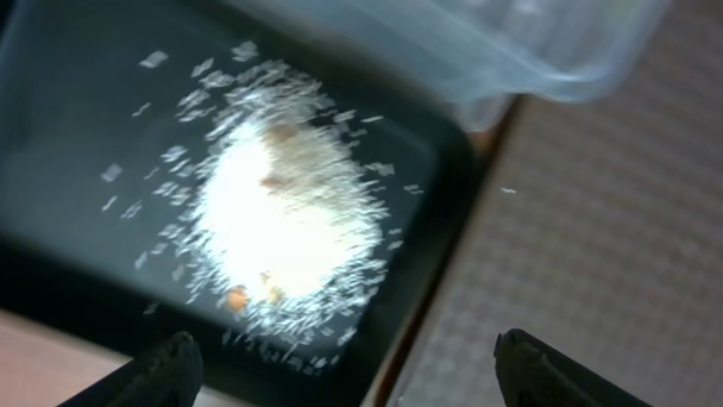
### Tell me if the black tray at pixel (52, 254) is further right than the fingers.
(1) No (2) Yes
1

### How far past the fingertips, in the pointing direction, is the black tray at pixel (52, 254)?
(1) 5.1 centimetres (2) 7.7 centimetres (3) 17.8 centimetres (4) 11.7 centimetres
4

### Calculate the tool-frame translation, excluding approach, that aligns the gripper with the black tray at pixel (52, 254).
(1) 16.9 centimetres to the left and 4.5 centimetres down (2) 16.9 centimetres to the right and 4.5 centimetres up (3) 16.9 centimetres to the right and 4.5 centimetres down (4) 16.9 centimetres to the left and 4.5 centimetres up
1

